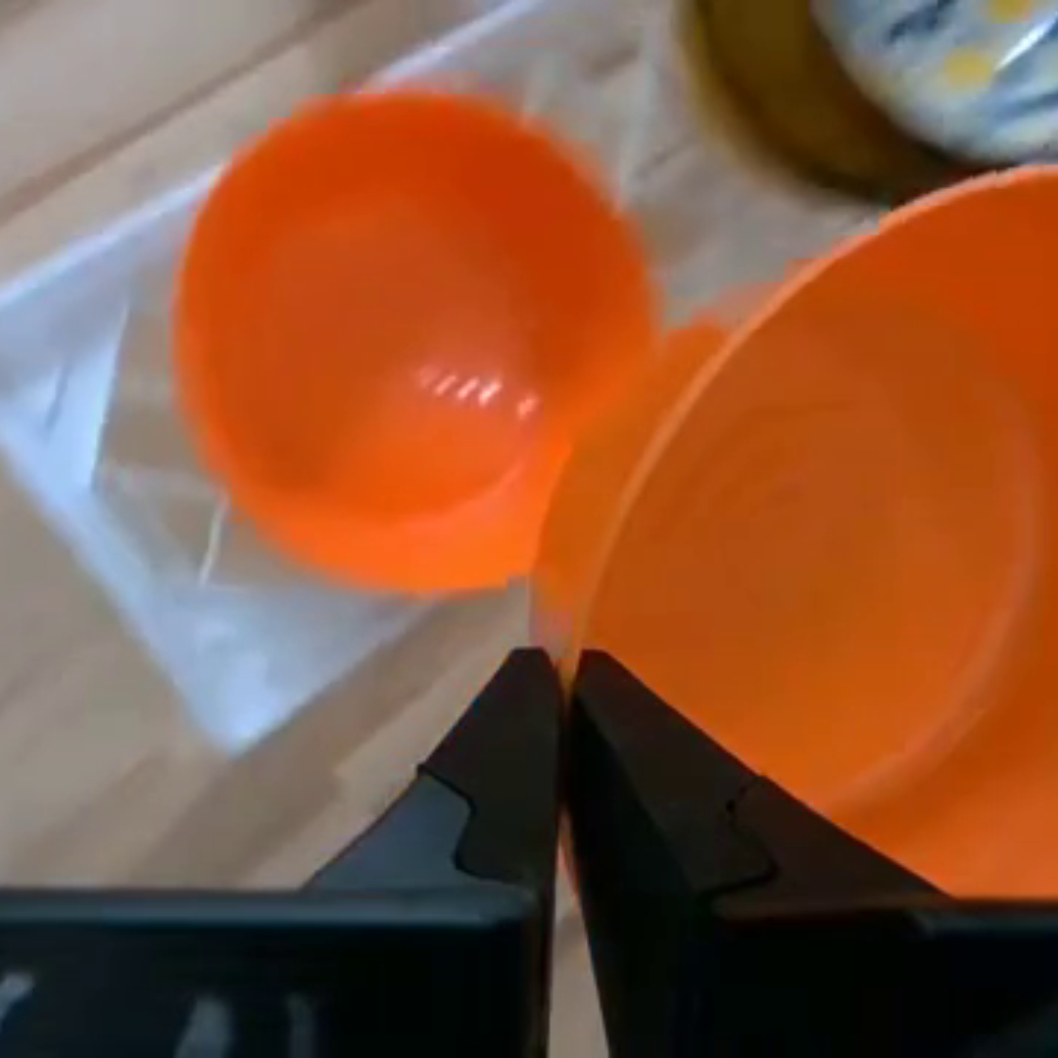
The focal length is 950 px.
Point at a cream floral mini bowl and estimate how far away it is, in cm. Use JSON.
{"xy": [1038, 86], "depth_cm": 24.8}
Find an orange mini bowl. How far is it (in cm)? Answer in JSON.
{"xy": [415, 312], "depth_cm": 25.7}
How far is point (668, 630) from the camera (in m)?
0.146
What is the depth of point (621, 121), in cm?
45.8
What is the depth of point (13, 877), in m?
0.393
